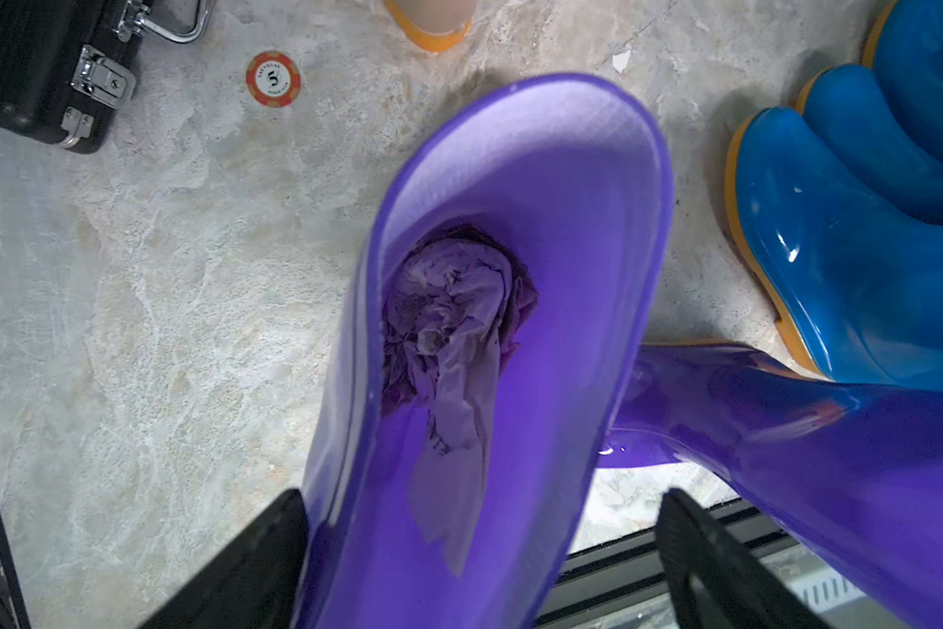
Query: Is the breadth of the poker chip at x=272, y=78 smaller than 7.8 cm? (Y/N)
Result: Y.
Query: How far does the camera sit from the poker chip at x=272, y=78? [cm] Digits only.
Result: 32.9
